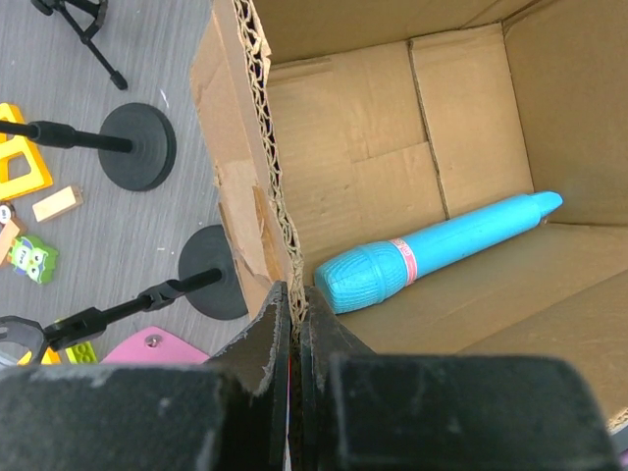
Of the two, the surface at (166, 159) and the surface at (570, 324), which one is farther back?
The surface at (166, 159)
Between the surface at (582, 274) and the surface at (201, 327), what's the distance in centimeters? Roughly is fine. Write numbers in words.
Forty-one centimetres
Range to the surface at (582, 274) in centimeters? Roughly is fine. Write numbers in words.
Thirty centimetres
